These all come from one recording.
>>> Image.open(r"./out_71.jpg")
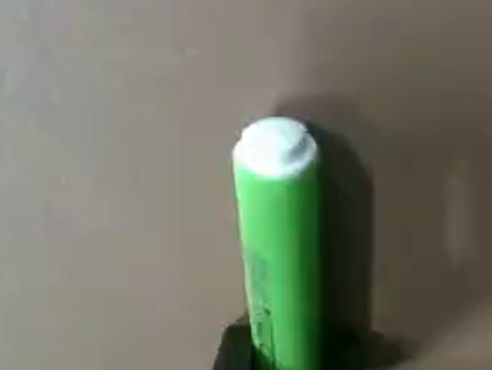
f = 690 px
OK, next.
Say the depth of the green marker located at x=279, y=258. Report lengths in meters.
0.129 m

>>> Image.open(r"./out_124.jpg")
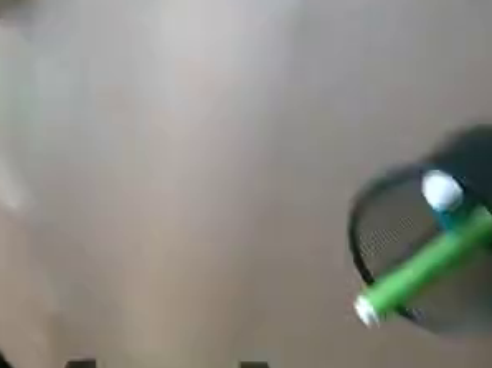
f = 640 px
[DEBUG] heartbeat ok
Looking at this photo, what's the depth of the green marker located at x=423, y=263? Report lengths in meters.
0.328 m

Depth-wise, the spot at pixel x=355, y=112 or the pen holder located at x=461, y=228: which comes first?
the pen holder located at x=461, y=228

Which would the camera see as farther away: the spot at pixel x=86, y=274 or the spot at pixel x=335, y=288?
the spot at pixel x=86, y=274

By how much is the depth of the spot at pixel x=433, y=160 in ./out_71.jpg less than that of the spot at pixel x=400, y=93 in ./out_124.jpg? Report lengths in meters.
0.287 m

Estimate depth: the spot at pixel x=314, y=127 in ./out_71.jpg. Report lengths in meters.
0.125 m

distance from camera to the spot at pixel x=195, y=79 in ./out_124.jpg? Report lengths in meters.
0.529 m

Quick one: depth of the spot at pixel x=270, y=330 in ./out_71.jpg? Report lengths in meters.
0.139 m

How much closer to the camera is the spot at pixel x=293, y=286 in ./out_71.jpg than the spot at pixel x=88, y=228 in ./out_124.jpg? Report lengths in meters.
0.571 m

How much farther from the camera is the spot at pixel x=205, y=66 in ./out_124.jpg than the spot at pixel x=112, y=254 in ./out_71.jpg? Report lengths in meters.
0.368 m

